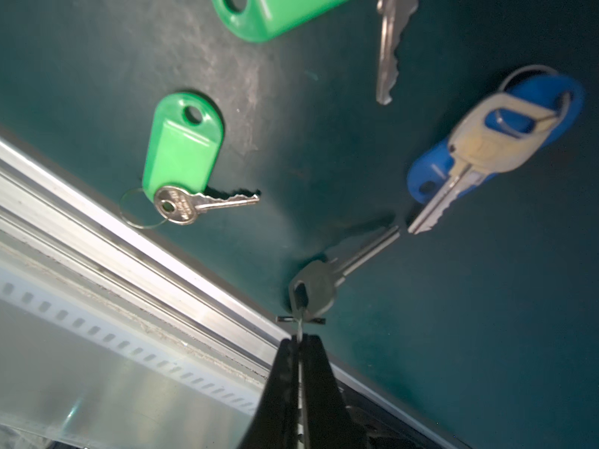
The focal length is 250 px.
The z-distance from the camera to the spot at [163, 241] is 0.12 m.
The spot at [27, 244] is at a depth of 0.13 m.
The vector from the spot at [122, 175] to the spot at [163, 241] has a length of 0.03 m.
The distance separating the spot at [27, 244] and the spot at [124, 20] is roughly 0.13 m.
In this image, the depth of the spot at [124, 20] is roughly 0.07 m.
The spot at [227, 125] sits 0.09 m from the camera.
